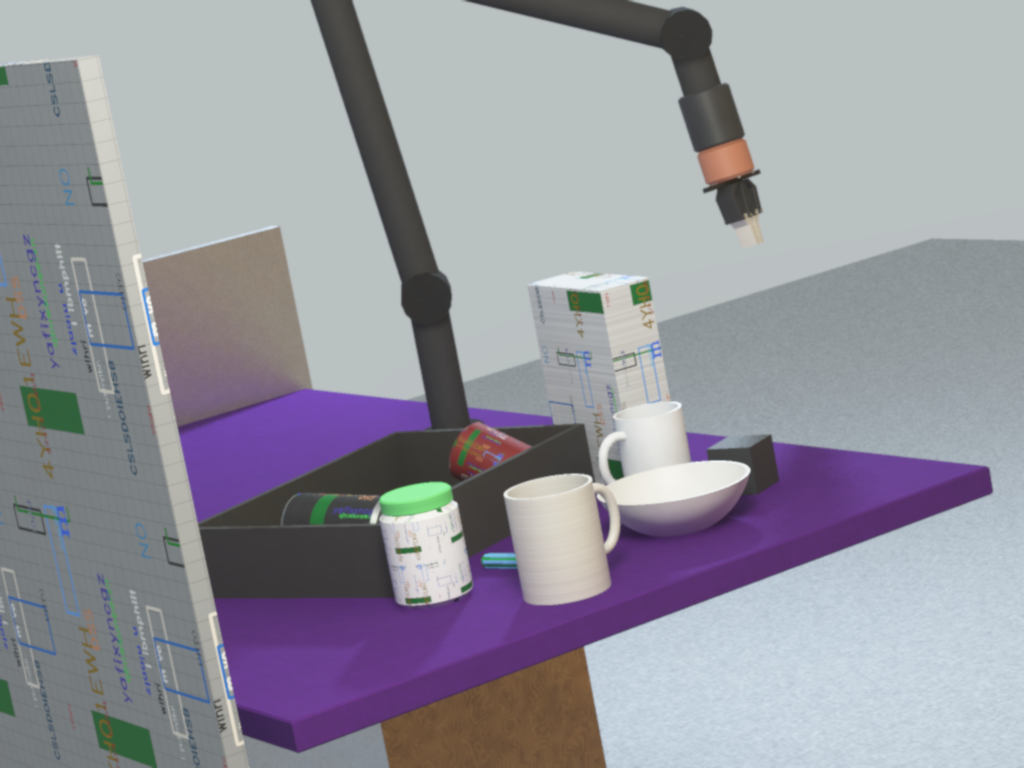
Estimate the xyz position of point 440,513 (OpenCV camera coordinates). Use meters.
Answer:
(-0.069, 0.125, 2.822)

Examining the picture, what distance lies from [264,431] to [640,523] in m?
1.083

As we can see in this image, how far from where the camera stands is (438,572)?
111.22 inches

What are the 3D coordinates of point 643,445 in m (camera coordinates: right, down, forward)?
(0.138, 0.064, 3.068)

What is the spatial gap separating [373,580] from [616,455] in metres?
0.381

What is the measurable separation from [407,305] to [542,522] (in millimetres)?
752

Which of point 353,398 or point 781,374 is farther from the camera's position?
point 781,374

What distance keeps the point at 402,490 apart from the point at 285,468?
2.568 ft

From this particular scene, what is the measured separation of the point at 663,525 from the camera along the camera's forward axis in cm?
291.0

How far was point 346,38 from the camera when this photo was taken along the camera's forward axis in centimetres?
340.1

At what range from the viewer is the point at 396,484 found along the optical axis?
3324 millimetres

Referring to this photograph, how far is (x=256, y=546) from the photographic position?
2.986 metres

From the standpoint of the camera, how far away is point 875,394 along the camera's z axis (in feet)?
23.535

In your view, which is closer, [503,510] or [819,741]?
[503,510]

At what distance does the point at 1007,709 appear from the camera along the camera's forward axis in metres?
4.674

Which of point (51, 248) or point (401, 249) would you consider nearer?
point (51, 248)

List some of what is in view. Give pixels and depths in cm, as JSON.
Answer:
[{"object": "bowl", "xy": [678, 497], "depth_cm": 302.2}, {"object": "block", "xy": [749, 456], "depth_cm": 303.5}]

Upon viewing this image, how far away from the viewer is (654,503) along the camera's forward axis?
288.9 centimetres
